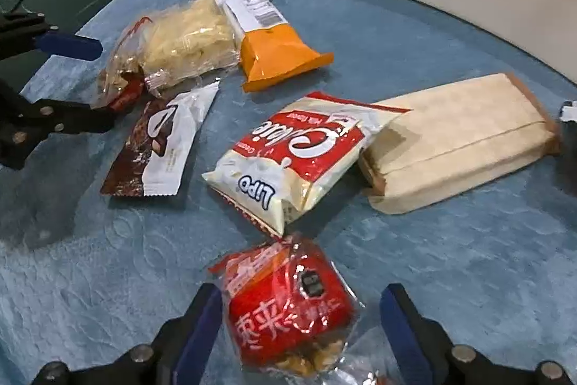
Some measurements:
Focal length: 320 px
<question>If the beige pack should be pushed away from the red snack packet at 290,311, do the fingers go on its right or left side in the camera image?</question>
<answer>left</answer>
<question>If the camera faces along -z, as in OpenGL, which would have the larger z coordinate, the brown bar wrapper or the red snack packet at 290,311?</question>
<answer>the red snack packet</answer>
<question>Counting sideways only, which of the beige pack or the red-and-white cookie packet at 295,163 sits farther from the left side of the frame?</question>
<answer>the beige pack</answer>
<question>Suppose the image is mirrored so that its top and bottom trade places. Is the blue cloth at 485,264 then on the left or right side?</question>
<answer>right</answer>
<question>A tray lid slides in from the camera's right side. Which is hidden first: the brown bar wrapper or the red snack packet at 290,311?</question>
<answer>the red snack packet</answer>
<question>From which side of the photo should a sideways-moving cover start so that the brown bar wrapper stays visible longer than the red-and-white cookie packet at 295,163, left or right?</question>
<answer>right</answer>
